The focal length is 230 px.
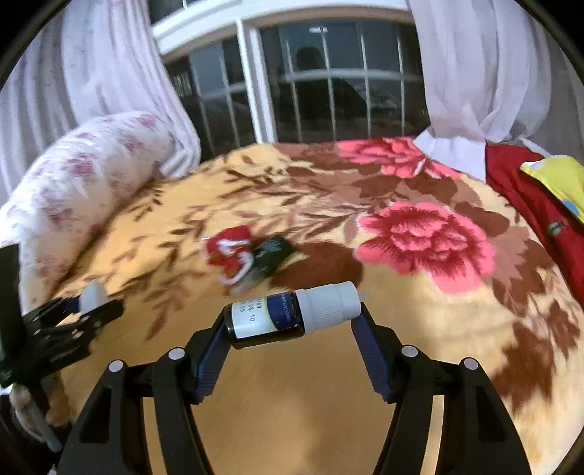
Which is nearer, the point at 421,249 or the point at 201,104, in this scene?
the point at 421,249

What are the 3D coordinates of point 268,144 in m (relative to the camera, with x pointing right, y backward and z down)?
(-0.065, -0.525, -0.281)

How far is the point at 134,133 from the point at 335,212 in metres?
0.575

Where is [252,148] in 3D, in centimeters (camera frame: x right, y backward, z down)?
(-10.8, -53.3, -27.5)

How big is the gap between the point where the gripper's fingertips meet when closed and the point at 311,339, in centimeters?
6.6

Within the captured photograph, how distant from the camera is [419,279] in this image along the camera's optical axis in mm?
216

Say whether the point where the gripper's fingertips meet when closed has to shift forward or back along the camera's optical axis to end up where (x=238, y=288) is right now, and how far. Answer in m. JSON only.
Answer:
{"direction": "forward", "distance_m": 0.108}

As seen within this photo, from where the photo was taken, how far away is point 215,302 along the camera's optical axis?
0.231 metres

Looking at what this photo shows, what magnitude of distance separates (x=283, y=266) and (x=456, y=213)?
0.283m

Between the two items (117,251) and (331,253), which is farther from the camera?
(117,251)

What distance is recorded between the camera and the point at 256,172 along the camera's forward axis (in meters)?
0.475

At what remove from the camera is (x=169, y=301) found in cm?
23.5

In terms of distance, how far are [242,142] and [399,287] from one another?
701 millimetres

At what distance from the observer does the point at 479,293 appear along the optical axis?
7.25 inches

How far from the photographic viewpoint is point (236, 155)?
0.545m

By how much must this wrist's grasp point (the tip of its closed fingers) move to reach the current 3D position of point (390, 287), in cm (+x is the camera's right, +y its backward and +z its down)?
(9.9, -8.7, -0.2)

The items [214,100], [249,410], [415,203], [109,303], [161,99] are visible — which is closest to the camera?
[249,410]

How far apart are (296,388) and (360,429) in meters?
0.055

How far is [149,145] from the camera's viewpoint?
484 millimetres

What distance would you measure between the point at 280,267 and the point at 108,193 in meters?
0.458

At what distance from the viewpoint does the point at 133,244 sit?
328 millimetres

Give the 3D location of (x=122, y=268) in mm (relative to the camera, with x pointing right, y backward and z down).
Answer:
(-284, -291, 24)

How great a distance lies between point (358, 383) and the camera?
13.7cm

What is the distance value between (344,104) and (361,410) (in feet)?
2.319

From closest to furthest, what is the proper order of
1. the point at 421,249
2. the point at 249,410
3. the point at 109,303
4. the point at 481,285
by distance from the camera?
the point at 249,410 → the point at 109,303 → the point at 481,285 → the point at 421,249

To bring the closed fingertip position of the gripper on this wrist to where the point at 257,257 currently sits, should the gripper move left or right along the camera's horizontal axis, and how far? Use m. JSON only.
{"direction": "left", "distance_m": 0.040}

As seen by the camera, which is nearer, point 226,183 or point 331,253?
point 331,253
